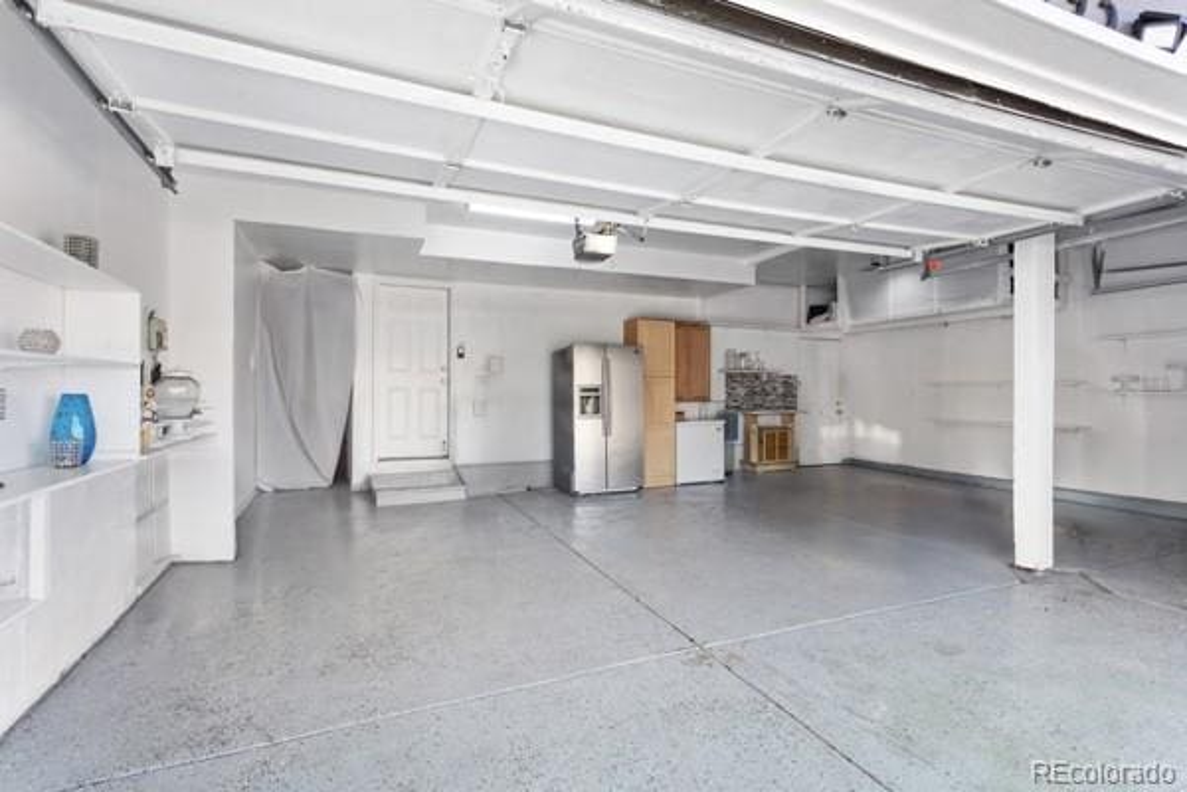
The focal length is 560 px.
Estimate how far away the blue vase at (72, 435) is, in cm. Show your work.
Edge pixels: (72, 393), (72, 467)
True span ~ 35.0 cm
Span in the image = 467 - 393 = 74 px
Distance from the camera = focal length * true span / span in the image = 560 * 35.0 / 74 = 264.9 cm
